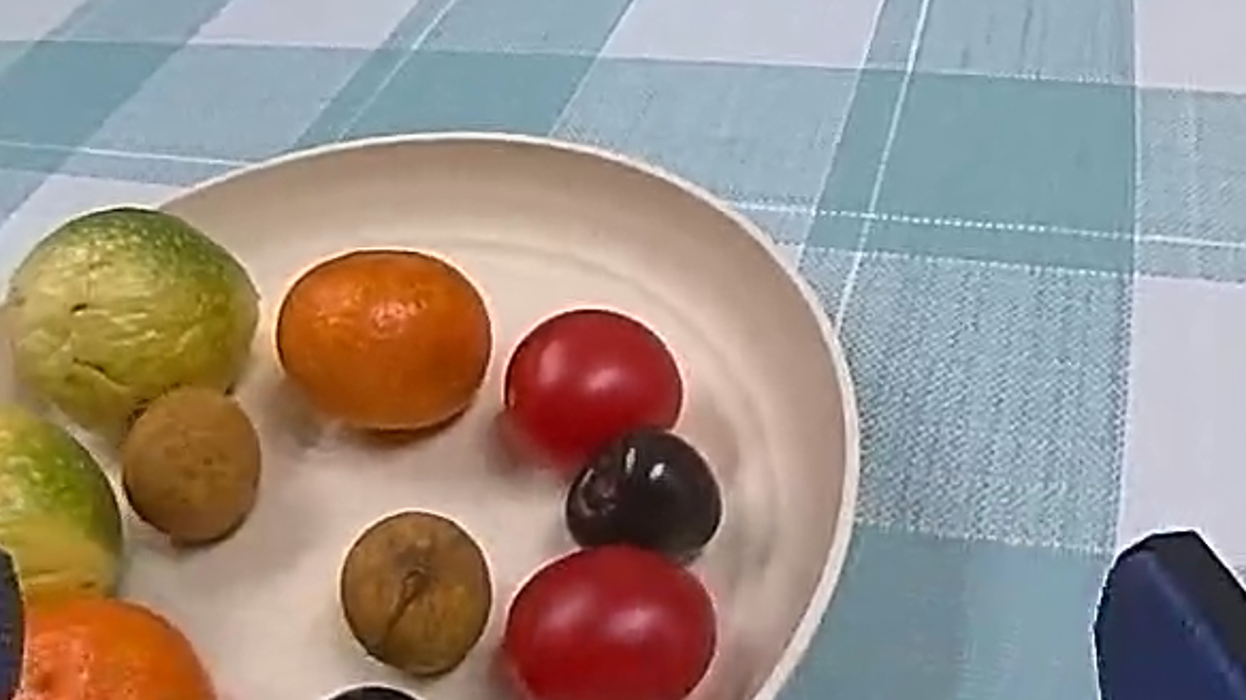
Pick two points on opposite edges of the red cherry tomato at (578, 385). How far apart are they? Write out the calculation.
Actual span ~ 3.3 cm
Opposite edges: (503, 417), (667, 349)
Span in the image = sqrt((667 - 503)**2 + (417 - 349)**2) = 178 px
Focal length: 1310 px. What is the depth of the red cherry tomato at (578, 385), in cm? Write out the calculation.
Depth = focal length * actual span / span in the image = 1310 * 3.3 / 178 = 24.3 cm
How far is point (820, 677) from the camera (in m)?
0.210
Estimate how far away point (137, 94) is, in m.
0.435
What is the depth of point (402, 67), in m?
0.415
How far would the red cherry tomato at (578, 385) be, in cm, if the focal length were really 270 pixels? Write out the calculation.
Depth = focal length * actual span / span in the image = 270 * 3.3 / 178 = 5.0 cm
